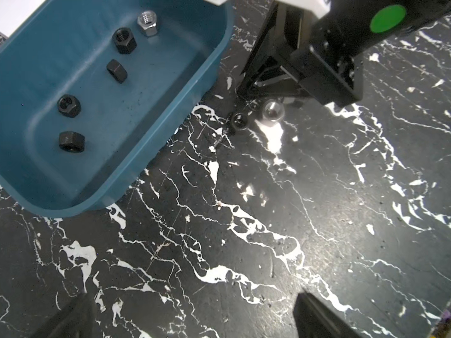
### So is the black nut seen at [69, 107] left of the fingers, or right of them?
Left

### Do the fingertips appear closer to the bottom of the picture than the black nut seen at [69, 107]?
Yes

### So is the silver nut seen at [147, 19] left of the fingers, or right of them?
Left

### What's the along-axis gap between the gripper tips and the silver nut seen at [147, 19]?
24.9 centimeters

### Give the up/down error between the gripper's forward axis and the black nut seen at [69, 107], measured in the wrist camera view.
Up 5.2 centimeters

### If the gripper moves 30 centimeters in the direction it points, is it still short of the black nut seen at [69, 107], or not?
No

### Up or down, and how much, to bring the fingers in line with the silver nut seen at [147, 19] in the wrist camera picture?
Up 13.8 centimeters

